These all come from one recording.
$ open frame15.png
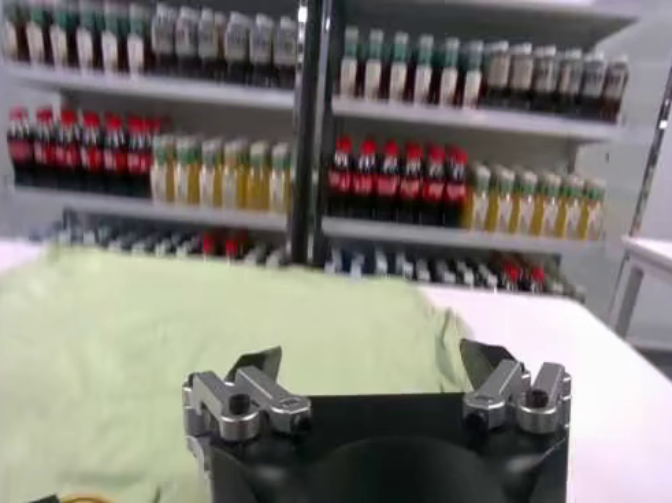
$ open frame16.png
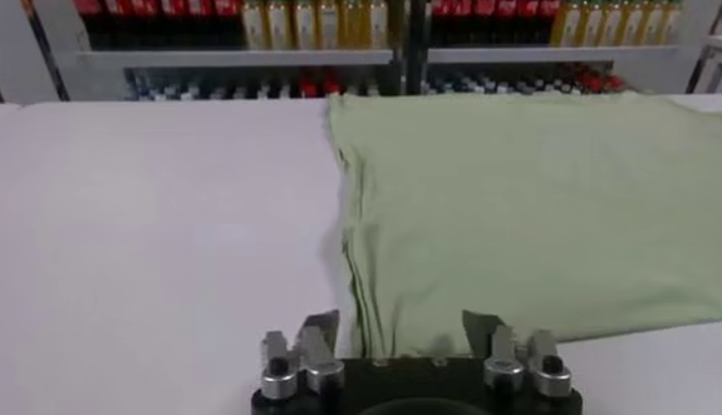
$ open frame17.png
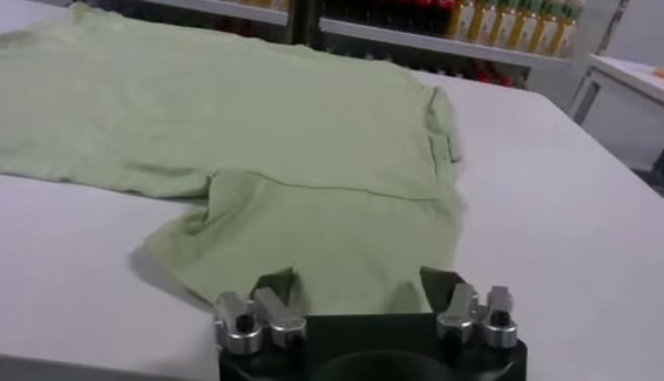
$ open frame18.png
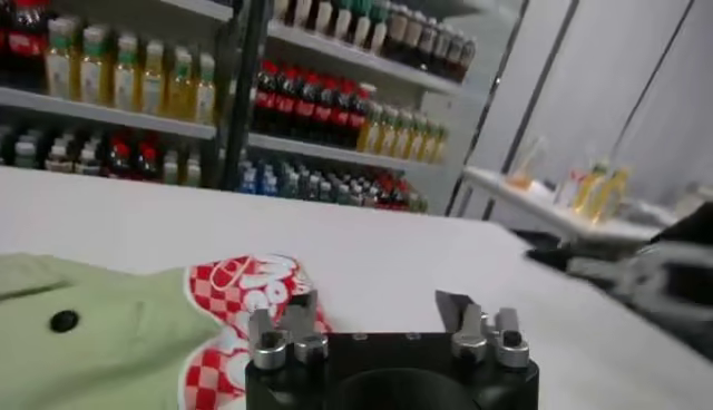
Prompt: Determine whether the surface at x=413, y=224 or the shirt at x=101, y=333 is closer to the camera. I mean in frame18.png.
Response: The shirt at x=101, y=333.

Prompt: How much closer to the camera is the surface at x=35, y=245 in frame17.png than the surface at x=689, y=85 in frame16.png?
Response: 1.106 meters.

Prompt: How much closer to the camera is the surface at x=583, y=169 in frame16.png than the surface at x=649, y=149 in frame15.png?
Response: 0.763 meters.

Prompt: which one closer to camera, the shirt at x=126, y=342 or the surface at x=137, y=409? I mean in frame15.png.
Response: The surface at x=137, y=409.

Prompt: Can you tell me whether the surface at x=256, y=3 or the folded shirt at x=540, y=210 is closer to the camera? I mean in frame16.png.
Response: The folded shirt at x=540, y=210.

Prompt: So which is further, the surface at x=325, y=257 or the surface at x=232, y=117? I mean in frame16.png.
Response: The surface at x=232, y=117.

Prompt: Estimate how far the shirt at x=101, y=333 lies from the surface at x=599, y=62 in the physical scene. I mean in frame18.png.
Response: 3.290 meters.

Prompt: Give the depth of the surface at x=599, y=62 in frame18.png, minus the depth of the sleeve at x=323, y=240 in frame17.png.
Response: 2.382 meters.

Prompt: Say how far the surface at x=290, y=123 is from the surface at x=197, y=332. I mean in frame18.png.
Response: 1.122 meters.

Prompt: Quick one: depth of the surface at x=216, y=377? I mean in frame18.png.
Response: 0.247 meters.

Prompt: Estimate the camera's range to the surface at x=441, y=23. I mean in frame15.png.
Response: 1.167 meters.

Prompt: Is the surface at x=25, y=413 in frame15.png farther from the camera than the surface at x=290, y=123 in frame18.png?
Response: No.

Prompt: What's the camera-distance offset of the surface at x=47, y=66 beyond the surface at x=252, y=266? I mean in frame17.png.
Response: 0.199 meters.

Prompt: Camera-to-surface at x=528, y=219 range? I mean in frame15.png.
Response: 1.054 meters.

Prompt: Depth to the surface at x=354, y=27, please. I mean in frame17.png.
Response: 1.275 meters.

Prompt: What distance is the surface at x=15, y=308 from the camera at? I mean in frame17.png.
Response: 0.193 meters.

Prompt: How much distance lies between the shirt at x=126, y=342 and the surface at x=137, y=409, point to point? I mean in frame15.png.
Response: 0.072 meters.

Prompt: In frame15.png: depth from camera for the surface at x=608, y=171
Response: 1.321 meters.

